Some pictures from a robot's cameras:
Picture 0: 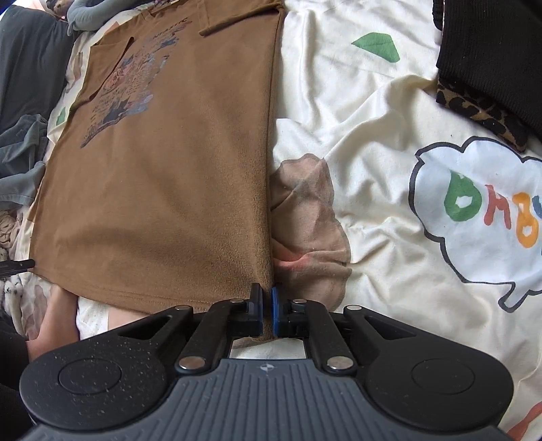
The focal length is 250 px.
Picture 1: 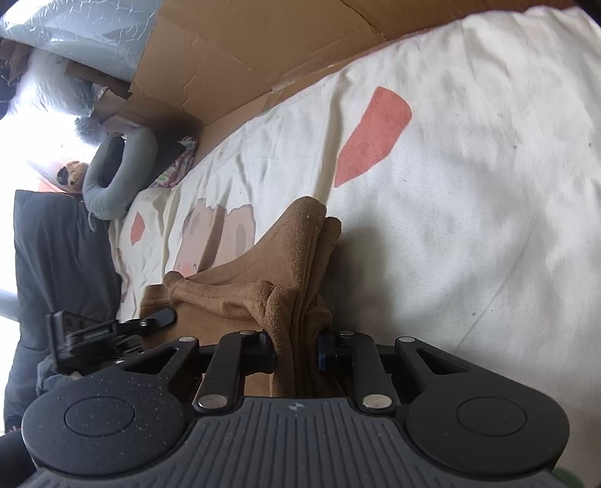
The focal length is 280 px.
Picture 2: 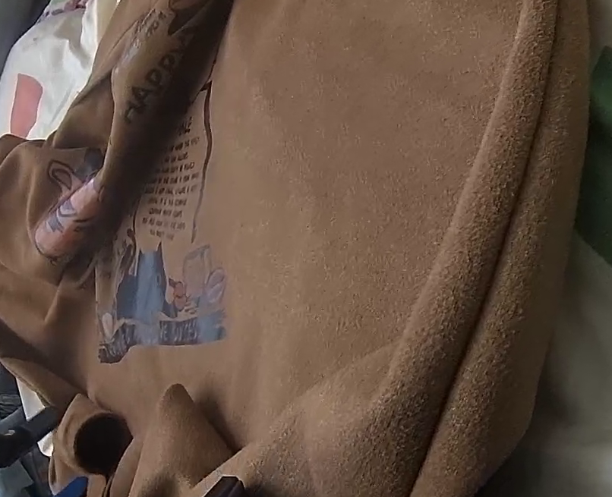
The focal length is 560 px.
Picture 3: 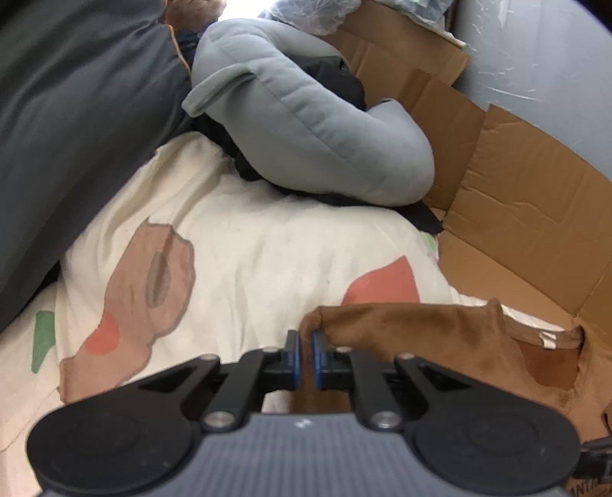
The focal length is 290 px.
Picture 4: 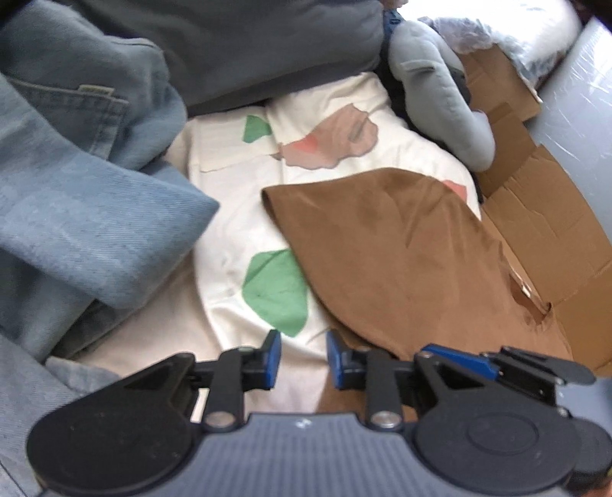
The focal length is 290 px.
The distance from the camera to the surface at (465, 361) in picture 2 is 9.0 cm.
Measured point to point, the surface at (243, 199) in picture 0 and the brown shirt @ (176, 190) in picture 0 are 7.8 cm apart.
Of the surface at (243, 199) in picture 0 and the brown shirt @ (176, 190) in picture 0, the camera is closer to the surface at (243, 199) in picture 0.
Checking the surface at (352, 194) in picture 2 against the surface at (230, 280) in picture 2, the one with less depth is the surface at (352, 194) in picture 2.
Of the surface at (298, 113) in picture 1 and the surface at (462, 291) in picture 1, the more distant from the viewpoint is the surface at (298, 113) in picture 1.
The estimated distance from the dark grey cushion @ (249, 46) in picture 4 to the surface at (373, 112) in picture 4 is 18.4 cm.
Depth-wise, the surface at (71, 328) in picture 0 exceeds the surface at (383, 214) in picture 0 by 10.5 cm.
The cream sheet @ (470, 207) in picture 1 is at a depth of 11.4 cm.
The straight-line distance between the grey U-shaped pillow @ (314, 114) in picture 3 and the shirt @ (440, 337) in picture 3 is 17.9 cm.
